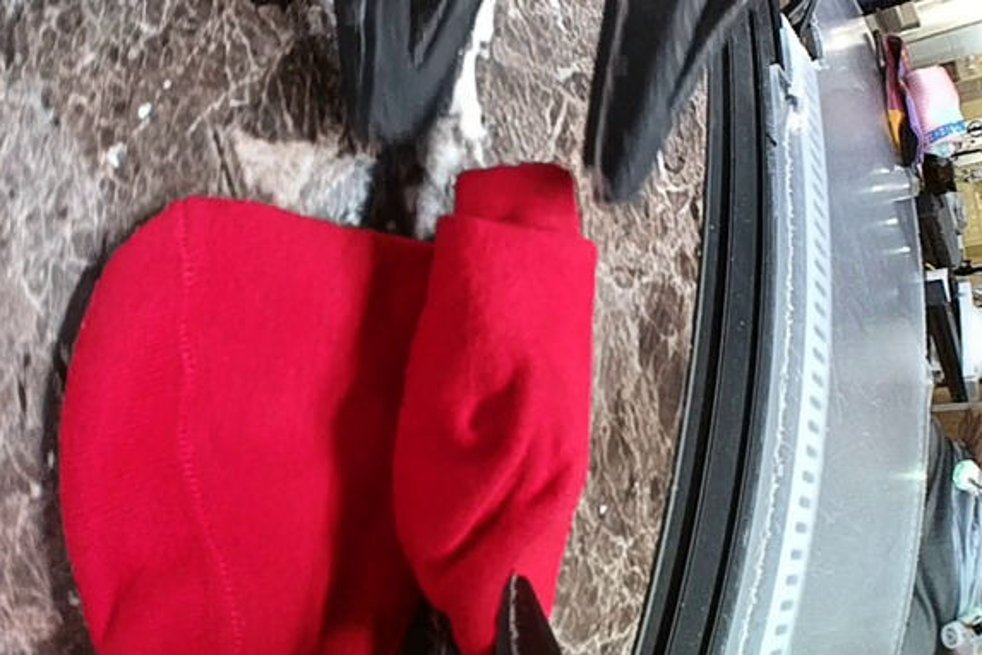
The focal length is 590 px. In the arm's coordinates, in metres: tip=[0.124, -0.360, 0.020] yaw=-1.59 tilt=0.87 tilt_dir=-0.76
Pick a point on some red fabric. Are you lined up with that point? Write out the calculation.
Red fabric: at (259, 434)
Spot straight below the gripper: (437, 582)
Offset right in the picture ≈ -0.035 m
Offset up in the picture ≈ 0.028 m
Picture right, in the arm's axes = (cos(yaw), sin(yaw)) = (cos(-1.59), sin(-1.59)) = (-0.019, -1.000)
Picture up, in the arm's axes = (-sin(yaw), cos(yaw)) = (1.000, -0.019)
Move = offset right · picture right + offset up · picture up = -0.035 · (-0.019, -1.000) + 0.028 · (1.000, -0.019) = (0.029, 0.034) m
Goal = tip + move = (0.124, -0.360) + (0.029, 0.034) = (0.153, -0.326) m
Length of the move = √(0.029² + 0.034²) = 0.045 m
Lined up (within 0.02 m)? 0.045 ≥ 0.02, so no
